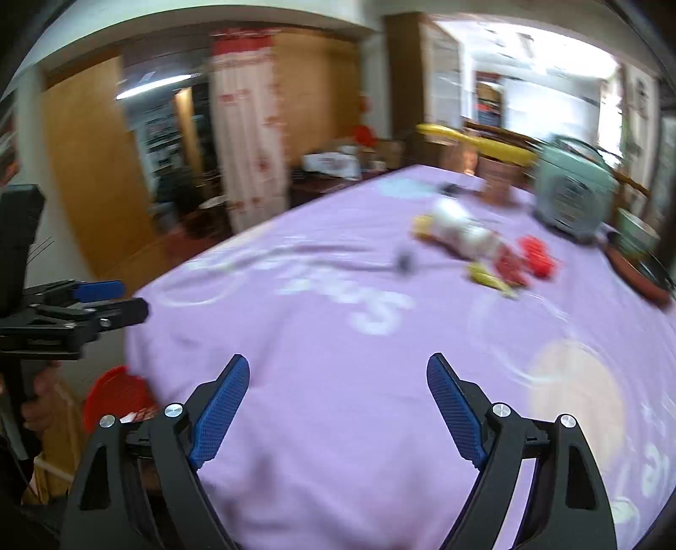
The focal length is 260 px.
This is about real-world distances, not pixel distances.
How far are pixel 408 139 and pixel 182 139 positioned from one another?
3128mm

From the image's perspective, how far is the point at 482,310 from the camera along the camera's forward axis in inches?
10.85

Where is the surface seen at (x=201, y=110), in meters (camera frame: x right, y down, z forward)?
(-2.022, -2.612, 2.758)

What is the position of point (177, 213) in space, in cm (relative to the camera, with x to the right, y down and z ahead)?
(-247.4, -114.6, 332.1)

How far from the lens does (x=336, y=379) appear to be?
0.226m

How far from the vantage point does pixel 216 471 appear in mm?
153

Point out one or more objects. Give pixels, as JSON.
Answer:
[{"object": "red basket", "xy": [112, 391]}]

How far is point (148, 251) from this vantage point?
133.6 cm

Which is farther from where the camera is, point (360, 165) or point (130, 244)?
point (360, 165)

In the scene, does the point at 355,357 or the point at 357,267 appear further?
the point at 357,267

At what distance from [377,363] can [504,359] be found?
134mm

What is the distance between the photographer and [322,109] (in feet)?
6.141

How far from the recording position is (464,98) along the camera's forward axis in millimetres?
2432

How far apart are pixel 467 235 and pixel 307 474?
0.344 meters

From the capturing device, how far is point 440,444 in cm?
16.6

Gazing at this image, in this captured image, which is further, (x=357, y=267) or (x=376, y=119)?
(x=376, y=119)

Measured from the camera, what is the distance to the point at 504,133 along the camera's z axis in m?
0.899

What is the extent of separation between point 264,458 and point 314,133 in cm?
230.4
